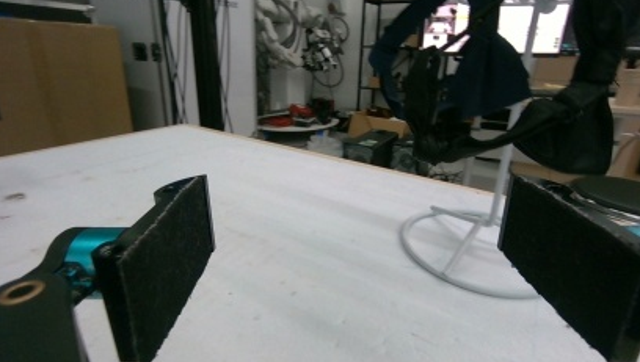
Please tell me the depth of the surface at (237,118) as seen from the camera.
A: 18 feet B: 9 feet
B: 9 feet
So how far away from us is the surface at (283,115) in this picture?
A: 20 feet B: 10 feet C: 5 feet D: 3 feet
B: 10 feet
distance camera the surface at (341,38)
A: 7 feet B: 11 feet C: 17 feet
B: 11 feet
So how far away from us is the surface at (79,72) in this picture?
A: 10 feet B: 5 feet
B: 5 feet
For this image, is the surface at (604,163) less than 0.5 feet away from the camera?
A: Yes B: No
B: No
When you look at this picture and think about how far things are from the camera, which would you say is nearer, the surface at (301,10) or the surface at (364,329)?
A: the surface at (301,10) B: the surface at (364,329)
B: the surface at (364,329)
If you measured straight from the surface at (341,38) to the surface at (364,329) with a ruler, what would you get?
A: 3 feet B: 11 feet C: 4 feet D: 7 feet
B: 11 feet
